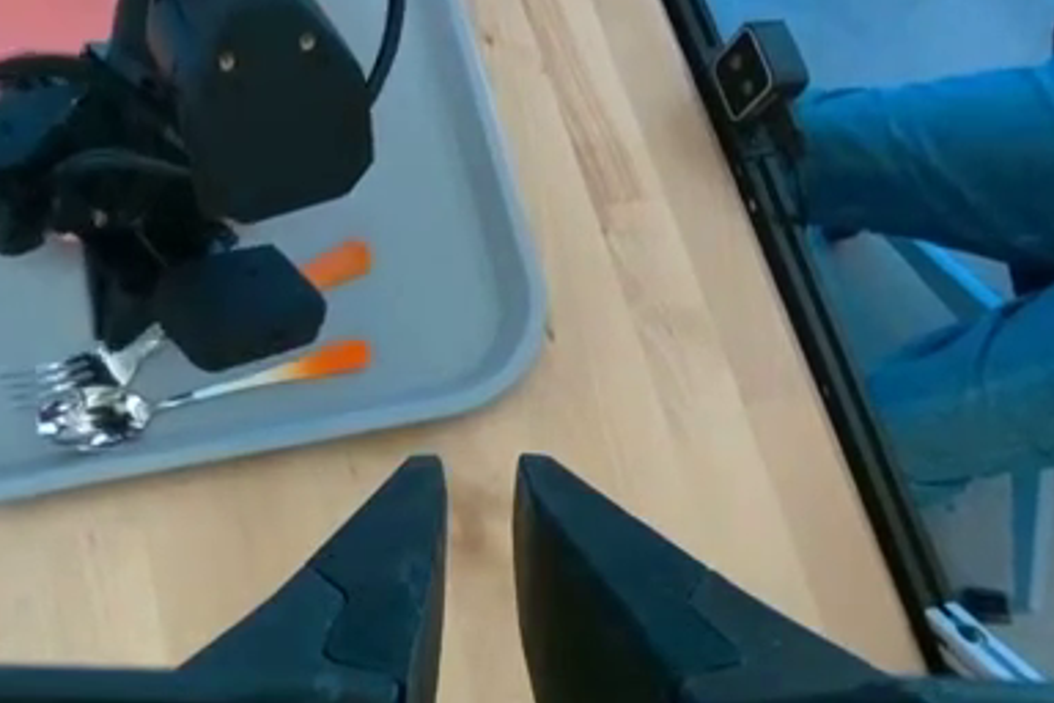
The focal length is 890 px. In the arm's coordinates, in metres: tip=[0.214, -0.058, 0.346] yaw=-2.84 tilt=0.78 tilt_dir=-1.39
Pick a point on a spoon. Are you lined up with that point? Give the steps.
Spoon: at (100, 416)
Where the gripper would land, going straight down: (337, 681)
Gap right in the picture ≈ -0.125 m
Gap up in the picture ≈ 0.126 m
Picture right, in the arm's axes = (cos(yaw), sin(yaw)) = (cos(-2.84), sin(-2.84)) = (-0.955, -0.297)
Picture up, in the arm's axes = (-sin(yaw), cos(yaw)) = (0.297, -0.955)
Move = gap right · picture right + gap up · picture up = -0.125 · (-0.955, -0.297) + 0.126 · (0.297, -0.955) = (0.157, -0.083) m
New position = tip + move = (0.214, -0.058) + (0.157, -0.083) = (0.371, -0.141) m
Distance to move = √(0.157² + (-0.083)²) = 0.178 m
Lined up (within 0.02 m)? 0.178 ≥ 0.02, so no
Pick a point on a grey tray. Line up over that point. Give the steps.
Grey tray: at (443, 166)
Where the gripper would land, going straight down: (337, 681)
Gap right in the picture ≈ 0.055 m
Gap up in the picture ≈ 0.289 m
Picture right, in the arm's axes = (cos(yaw), sin(yaw)) = (cos(-2.84), sin(-2.84)) = (-0.955, -0.297)
Picture up, in the arm's axes = (-sin(yaw), cos(yaw)) = (0.297, -0.955)
Move = gap right · picture right + gap up · picture up = 0.055 · (-0.955, -0.297) + 0.289 · (0.297, -0.955) = (0.033, -0.292) m
New position = tip + move = (0.214, -0.058) + (0.033, -0.292) = (0.247, -0.350) m
Distance to move = √(0.033² + (-0.292)²) = 0.294 m
Lined up before the move (within 0.02 m)? 0.294 ≥ 0.02, so no
